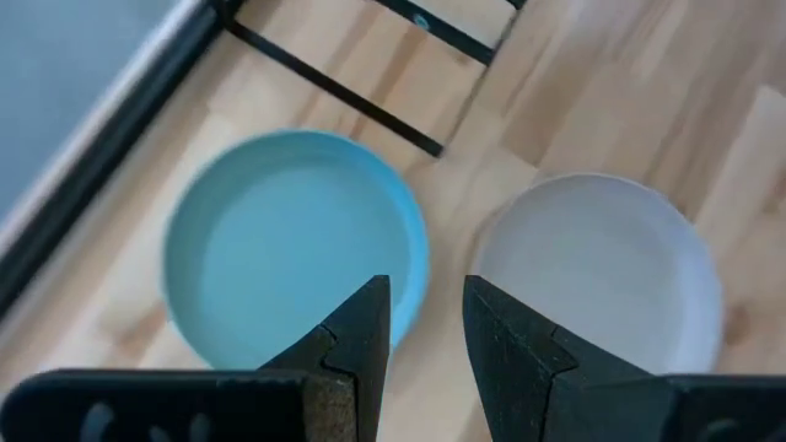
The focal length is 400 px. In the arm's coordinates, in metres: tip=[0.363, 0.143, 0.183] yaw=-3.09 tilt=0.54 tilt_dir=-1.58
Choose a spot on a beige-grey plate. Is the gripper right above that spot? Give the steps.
Beige-grey plate: pixel (603, 270)
Where the gripper would land: (401, 299)
Error right in the picture ≈ 0.159 m
Error up in the picture ≈ 0.021 m
Picture right, in the arm's axes = (cos(yaw), sin(yaw)) = (cos(-3.09), sin(-3.09)) = (-0.999, -0.052)
Picture up, in the arm's axes = (-sin(yaw), cos(yaw)) = (0.052, -0.999)
Move = error right × picture right + error up × picture up = 0.159 × (-0.999, -0.052) + 0.021 × (0.052, -0.999) = (-0.158, -0.029) m
Goal = tip + move = (0.363, 0.143) + (-0.158, -0.029) = (0.205, 0.114) m
Distance to move = √((-0.158)² + (-0.029)²) = 0.161 m
Lined up (within 0.02 m)? 0.161 ≥ 0.02, so no
